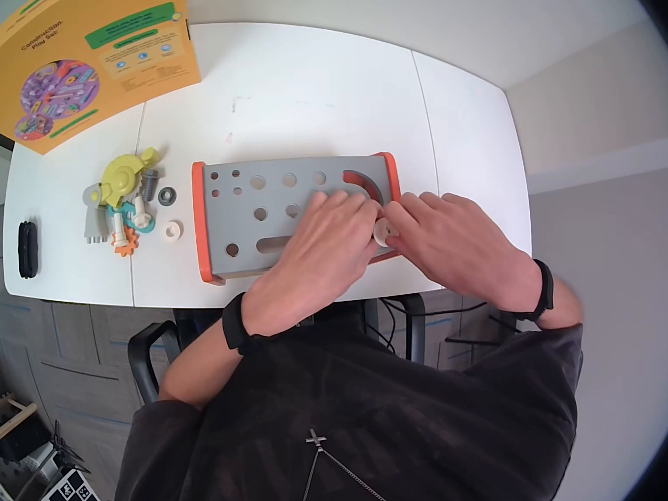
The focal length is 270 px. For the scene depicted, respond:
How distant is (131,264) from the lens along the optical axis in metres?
0.363

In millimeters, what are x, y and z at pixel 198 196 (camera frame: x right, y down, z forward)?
(-144, -57, 257)

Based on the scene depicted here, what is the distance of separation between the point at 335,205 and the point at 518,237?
2.141ft

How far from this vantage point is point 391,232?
30.3 cm

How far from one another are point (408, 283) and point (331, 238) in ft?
1.040

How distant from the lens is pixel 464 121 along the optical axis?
1.938 feet

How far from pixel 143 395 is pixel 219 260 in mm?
355

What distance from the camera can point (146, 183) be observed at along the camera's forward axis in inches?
14.07

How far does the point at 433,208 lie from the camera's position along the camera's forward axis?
25.2 centimetres

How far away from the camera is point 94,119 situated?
1.003 feet

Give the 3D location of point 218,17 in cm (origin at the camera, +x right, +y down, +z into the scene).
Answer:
(-23.0, -50.3, 37.2)

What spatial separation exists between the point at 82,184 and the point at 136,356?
323 mm

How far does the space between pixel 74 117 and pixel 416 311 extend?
2.557 ft

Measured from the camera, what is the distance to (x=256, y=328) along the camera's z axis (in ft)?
0.763

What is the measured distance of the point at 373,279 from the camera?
1.628 feet

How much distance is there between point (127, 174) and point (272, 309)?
1.117 feet

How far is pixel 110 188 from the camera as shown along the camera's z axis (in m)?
0.320

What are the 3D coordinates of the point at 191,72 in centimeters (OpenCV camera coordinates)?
(-24.3, -31.8, 34.9)
